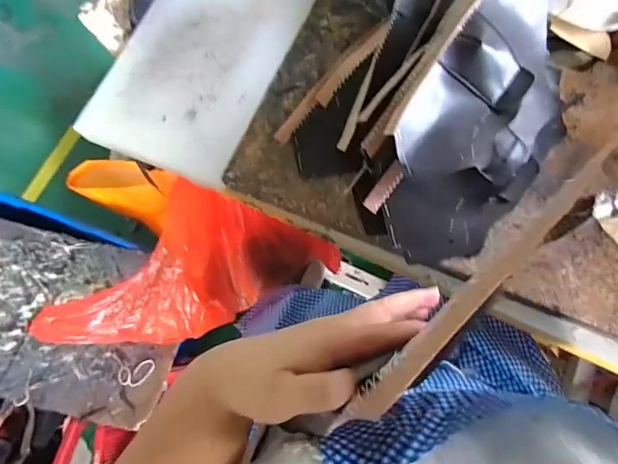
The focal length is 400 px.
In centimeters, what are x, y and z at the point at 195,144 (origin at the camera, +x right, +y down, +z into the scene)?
(-13.5, -10.6, 49.8)

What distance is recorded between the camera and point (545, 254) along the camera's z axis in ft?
1.357

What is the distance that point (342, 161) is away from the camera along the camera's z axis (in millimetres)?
461

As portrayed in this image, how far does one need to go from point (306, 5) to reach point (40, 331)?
0.617m

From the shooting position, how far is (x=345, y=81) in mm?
464

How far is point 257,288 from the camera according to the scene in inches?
38.14

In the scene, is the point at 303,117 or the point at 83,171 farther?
the point at 83,171

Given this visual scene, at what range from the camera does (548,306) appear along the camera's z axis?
400mm

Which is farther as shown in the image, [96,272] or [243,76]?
[96,272]

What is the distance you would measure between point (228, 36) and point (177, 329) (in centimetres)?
44.7

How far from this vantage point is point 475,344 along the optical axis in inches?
19.08

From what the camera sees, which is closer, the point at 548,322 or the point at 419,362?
the point at 419,362

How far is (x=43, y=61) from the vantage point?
1568mm

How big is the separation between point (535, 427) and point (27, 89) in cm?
190.2

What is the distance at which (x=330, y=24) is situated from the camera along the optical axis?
0.533 m

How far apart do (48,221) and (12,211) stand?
0.077 m

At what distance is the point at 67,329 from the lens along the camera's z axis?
65.3cm

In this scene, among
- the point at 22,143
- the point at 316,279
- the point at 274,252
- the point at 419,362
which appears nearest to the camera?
the point at 419,362

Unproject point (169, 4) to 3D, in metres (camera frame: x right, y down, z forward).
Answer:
(-0.185, -0.306, 0.556)

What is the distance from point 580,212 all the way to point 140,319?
62.4 cm

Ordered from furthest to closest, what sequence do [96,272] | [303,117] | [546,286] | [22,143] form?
[22,143], [96,272], [303,117], [546,286]

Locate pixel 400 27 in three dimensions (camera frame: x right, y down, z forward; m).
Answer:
(0.103, -0.228, 0.441)

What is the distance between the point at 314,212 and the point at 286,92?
0.163m
